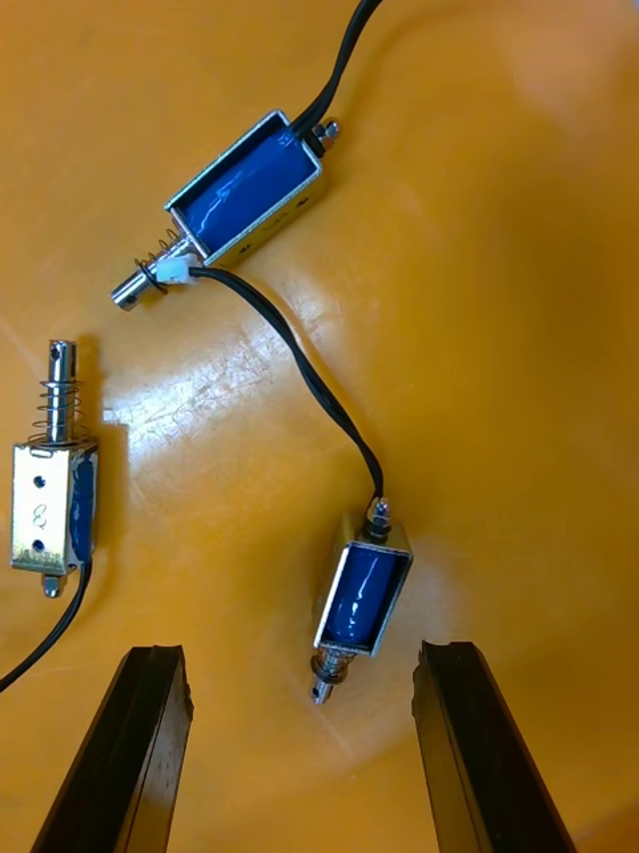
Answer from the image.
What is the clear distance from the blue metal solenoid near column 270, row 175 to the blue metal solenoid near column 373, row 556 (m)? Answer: About 0.059 meters.
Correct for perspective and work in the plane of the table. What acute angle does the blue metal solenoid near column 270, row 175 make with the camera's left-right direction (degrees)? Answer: About 36 degrees.
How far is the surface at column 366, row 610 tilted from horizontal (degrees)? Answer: About 10 degrees.
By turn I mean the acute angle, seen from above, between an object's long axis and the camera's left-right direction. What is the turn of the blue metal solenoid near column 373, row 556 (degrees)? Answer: About 75 degrees.
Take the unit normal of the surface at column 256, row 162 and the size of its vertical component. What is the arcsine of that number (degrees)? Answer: About 80 degrees.
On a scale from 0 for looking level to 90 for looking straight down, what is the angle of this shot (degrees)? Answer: About 77 degrees.
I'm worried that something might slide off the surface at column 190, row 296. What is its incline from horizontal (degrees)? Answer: About 0 degrees.
